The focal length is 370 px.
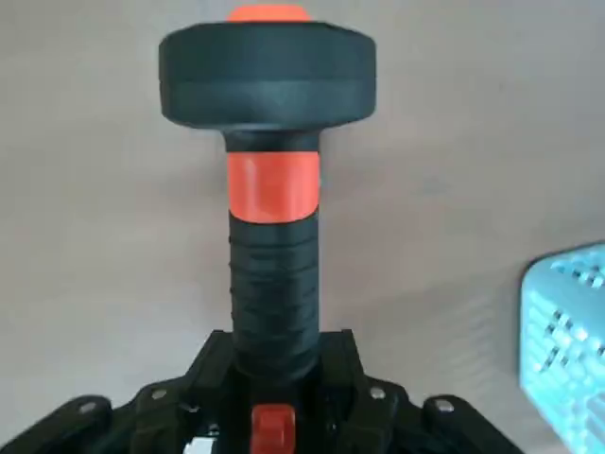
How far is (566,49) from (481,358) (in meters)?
0.306

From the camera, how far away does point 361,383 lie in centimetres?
10.3

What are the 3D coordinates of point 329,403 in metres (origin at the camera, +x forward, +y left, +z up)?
(0.105, -0.007, -0.050)

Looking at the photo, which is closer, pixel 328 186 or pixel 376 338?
pixel 328 186

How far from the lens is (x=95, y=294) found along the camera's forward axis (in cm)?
31.4

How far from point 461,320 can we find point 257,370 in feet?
1.064

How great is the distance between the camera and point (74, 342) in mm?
325

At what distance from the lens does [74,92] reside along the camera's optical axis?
0.866 ft

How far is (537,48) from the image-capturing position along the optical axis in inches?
11.81

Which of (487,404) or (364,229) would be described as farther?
(487,404)

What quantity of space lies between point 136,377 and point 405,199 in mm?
301

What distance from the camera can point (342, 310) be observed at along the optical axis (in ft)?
1.155

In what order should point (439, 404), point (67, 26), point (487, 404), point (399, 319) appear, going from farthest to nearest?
point (487, 404) → point (399, 319) → point (67, 26) → point (439, 404)

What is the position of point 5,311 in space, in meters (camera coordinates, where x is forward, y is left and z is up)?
(0.308, 0.255, -0.068)

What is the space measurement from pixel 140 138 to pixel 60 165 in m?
0.064

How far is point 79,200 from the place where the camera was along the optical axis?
288 mm

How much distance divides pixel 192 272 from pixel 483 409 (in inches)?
14.25

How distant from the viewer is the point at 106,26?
0.834ft

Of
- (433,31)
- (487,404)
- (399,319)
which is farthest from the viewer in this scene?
(487,404)

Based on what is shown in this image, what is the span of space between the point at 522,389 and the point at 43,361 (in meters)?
0.498

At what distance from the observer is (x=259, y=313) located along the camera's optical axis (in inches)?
3.98

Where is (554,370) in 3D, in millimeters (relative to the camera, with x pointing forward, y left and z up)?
(333, -229, -128)

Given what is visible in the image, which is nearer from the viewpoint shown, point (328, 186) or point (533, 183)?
point (328, 186)
